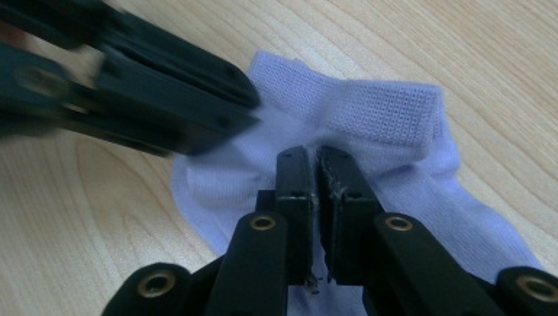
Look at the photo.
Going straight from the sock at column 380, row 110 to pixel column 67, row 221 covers 0.118 m.
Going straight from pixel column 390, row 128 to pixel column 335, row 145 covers 0.018 m.
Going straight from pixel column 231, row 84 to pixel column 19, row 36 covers 0.054 m.
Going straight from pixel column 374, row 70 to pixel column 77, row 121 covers 0.106 m.
